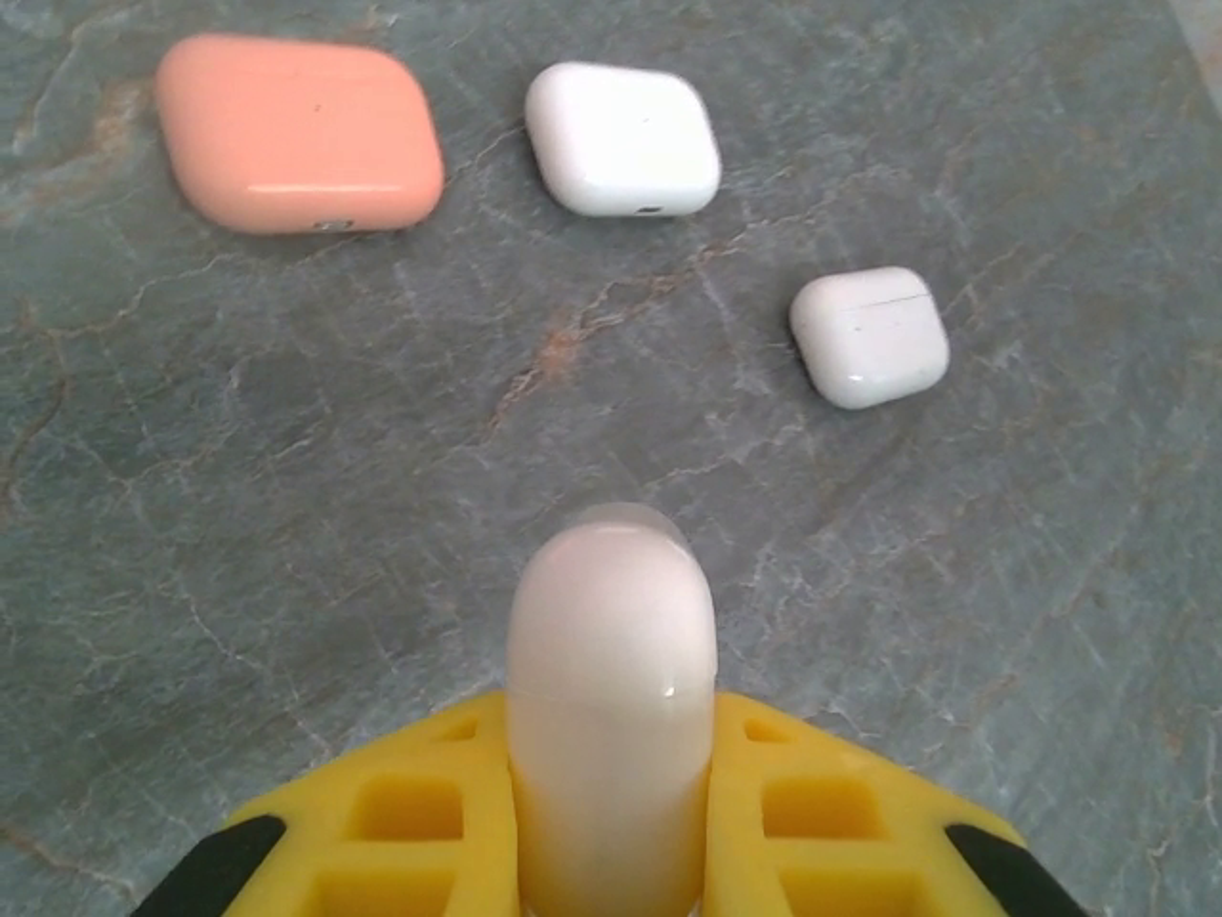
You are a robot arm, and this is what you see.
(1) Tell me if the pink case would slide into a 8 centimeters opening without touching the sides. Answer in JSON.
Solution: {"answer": true}
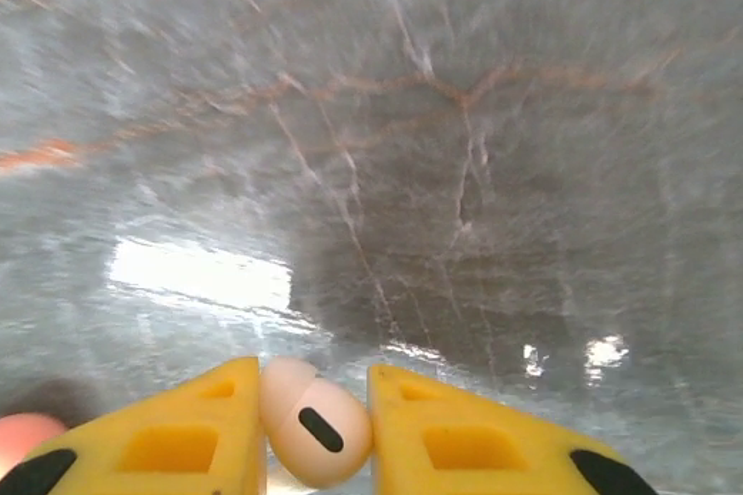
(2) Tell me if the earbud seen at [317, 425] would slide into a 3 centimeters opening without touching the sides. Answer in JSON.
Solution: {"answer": true}
